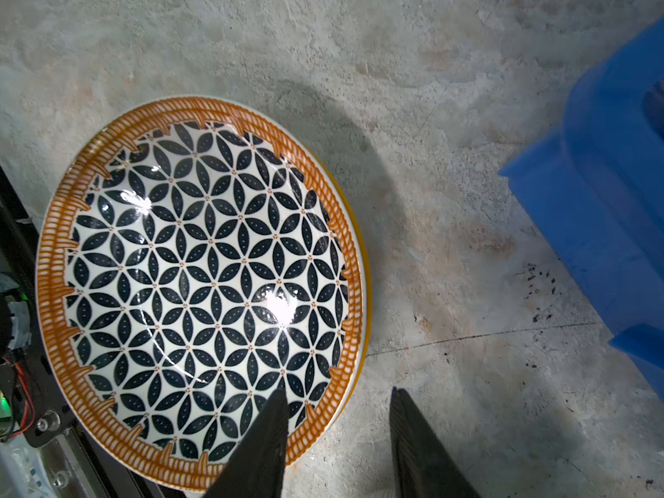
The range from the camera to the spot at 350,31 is 0.175 metres.
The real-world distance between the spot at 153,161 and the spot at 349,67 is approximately 0.135 metres.
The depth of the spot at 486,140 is 0.161 metres.
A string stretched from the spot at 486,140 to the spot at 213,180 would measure 0.167 metres.
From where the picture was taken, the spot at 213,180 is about 0.179 metres away.
